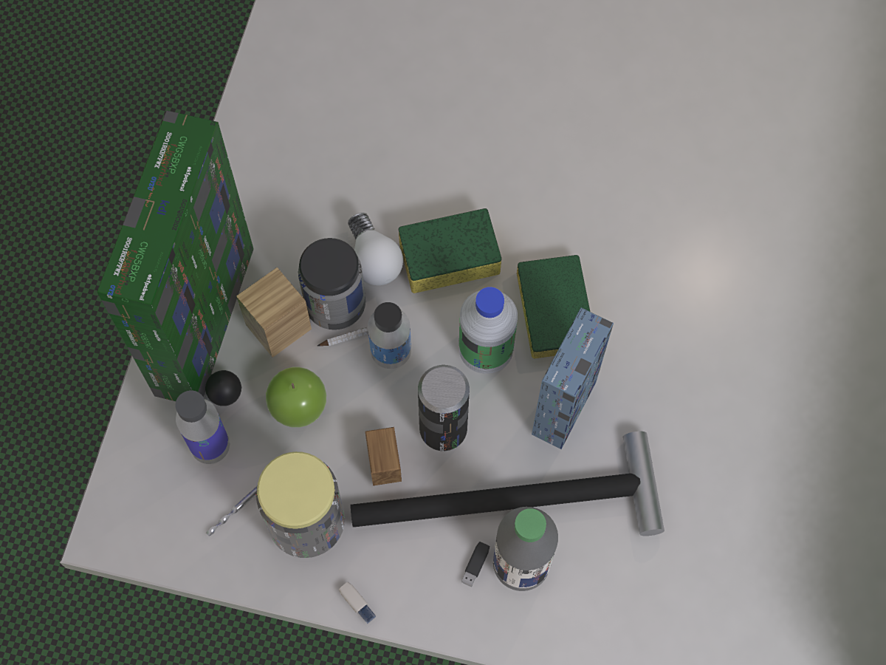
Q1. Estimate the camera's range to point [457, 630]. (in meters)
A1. 1.46

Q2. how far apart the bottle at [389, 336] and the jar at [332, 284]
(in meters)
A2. 0.08

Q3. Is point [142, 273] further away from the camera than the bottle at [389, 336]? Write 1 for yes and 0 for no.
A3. 0

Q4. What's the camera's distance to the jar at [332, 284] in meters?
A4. 1.50

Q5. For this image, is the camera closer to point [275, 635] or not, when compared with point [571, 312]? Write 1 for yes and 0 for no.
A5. 0

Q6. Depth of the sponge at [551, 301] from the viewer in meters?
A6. 1.58

